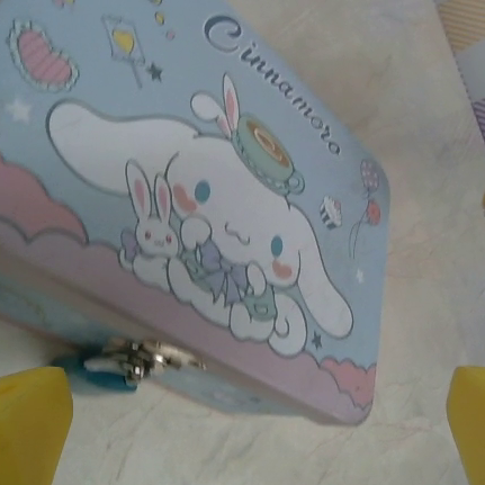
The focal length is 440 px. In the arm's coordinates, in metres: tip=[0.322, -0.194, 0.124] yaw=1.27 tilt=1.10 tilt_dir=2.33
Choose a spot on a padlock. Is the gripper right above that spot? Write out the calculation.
Padlock: at (107, 365)
Going straight down, the gripper lands at: (167, 399)
Error right in the picture ≈ 0.003 m
Error up in the picture ≈ 0.014 m
Picture right, in the arm's axes = (cos(yaw), sin(yaw)) = (cos(1.27), sin(1.27)) = (0.296, 0.955)
Picture up, in the arm's axes = (-sin(yaw), cos(yaw)) = (-0.955, 0.296)
Move = error right × picture right + error up × picture up = 0.003 × (0.296, 0.955) + 0.014 × (-0.955, 0.296) = (-0.012, 0.007) m
New position = tip + move = (0.322, -0.194) + (-0.012, 0.007) = (0.310, -0.187) m
Length of the move = √((-0.012)² + 0.007²) = 0.014 m
Lined up (within 0.02 m)? 0.014 < 0.02, so yes
